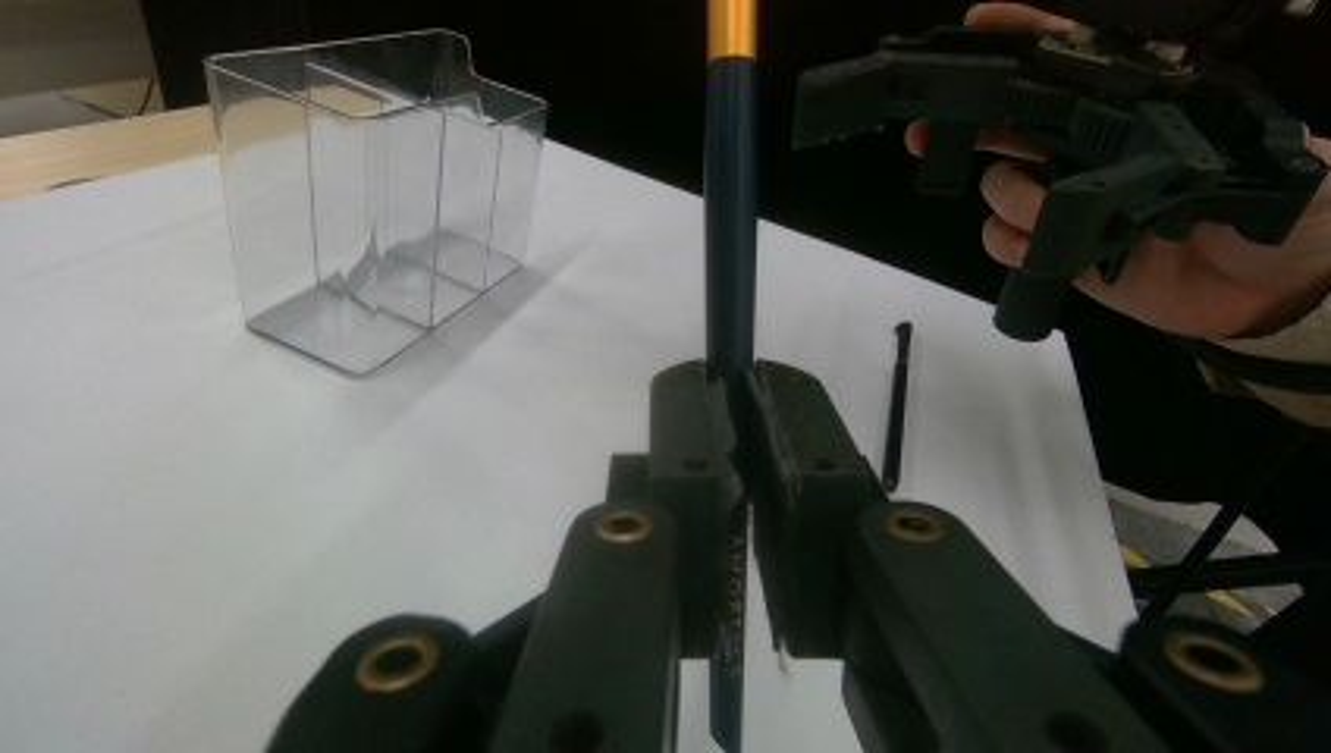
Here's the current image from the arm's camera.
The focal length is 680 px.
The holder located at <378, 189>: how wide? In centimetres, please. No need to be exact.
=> ~13cm
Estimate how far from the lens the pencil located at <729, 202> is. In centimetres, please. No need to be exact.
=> ~9cm
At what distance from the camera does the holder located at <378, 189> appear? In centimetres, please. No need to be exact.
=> ~22cm
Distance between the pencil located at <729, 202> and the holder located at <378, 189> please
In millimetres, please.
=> ~172mm
